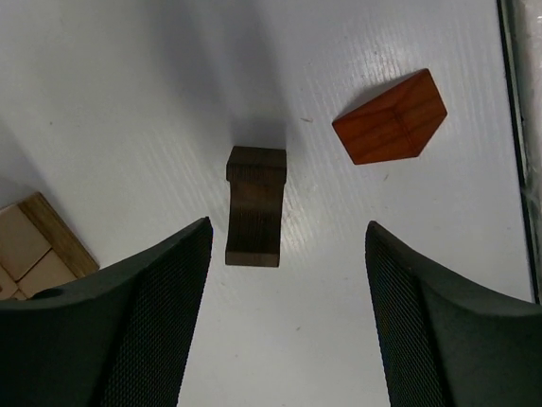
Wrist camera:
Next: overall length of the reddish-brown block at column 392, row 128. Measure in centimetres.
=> ~5.7 centimeters.
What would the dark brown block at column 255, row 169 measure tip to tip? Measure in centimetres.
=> ~6.4 centimeters.
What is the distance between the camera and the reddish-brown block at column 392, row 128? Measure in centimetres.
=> ~18.2 centimeters.
